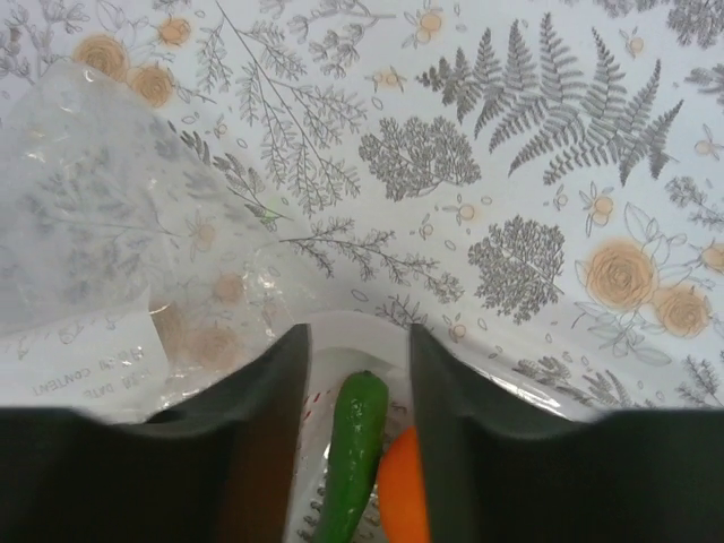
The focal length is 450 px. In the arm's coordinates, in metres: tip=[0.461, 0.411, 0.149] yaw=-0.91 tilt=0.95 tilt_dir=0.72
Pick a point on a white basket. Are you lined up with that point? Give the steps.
White basket: at (353, 342)
Where the gripper would land, going straight down: (378, 323)
Error right in the image ~ -0.014 m
Error up in the image ~ -0.012 m
Image right, in the arm's axes = (cos(yaw), sin(yaw)) = (cos(-0.91), sin(-0.91)) = (0.614, -0.790)
Image up, in the arm's axes = (-sin(yaw), cos(yaw)) = (0.790, 0.614)
Move = error right * image right + error up * image up = -0.014 * (0.614, -0.790) + (-0.012) * (0.790, 0.614) = (-0.018, 0.004) m
Target = tip + move = (0.461, 0.411) + (-0.018, 0.004) = (0.443, 0.415) m
Length of the move = sqrt((-0.018)**2 + 0.004**2) = 0.018 m
Lined up (within 0.02 m)? 0.018 < 0.02, so yes
